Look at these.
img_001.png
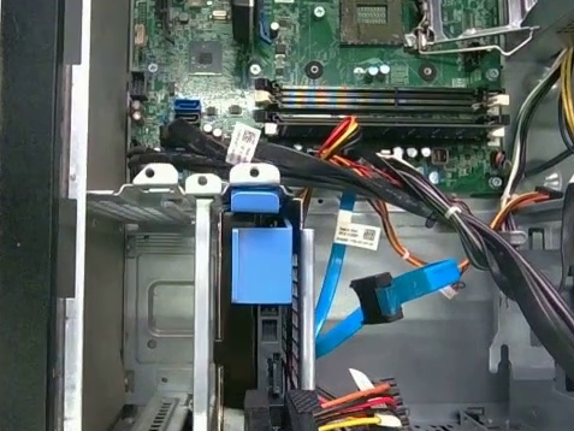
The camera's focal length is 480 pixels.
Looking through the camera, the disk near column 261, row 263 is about 16.4cm away.
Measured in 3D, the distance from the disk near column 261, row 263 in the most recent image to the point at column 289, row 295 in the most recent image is 1.5cm.
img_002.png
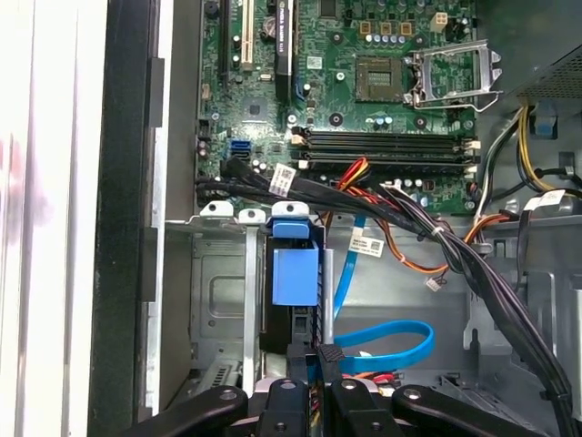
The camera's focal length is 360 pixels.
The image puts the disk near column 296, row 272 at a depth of 16.8cm.
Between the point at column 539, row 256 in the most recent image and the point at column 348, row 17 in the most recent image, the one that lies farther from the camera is the point at column 348, row 17 in the most recent image.
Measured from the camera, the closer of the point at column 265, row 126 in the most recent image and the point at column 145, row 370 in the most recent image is the point at column 145, row 370 in the most recent image.
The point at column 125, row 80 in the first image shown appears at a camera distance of 29.2cm.
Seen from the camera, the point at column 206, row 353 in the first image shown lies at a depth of 16.2cm.
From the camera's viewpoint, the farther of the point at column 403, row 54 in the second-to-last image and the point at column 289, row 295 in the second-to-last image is the point at column 403, row 54 in the second-to-last image.
